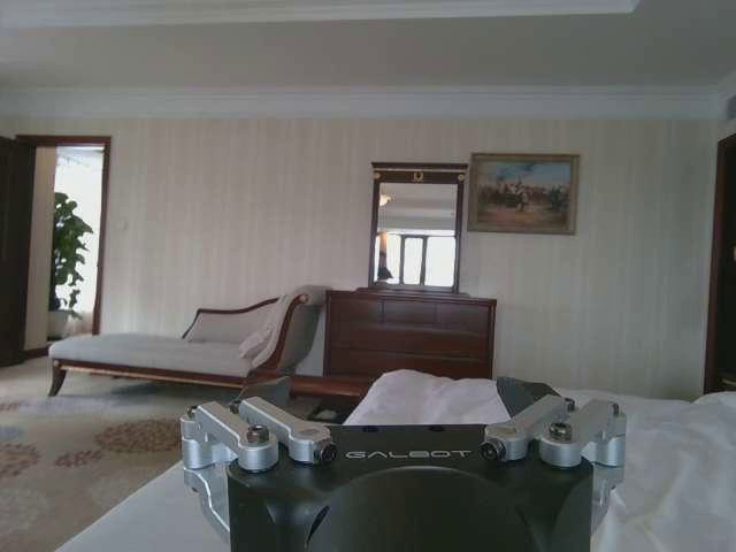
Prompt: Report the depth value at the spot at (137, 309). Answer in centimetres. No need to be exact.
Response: Its depth is about 389 centimetres.

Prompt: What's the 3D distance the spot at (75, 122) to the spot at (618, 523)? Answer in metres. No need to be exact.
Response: That's roughly 4.81 metres.

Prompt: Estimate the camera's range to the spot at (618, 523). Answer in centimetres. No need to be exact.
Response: It's roughly 62 centimetres from the lens.

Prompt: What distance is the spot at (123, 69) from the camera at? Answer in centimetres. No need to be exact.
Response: 347 centimetres or so.

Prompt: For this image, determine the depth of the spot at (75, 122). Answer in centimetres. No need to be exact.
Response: The camera is 399 centimetres from the spot at (75, 122).

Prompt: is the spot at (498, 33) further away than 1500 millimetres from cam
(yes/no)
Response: yes

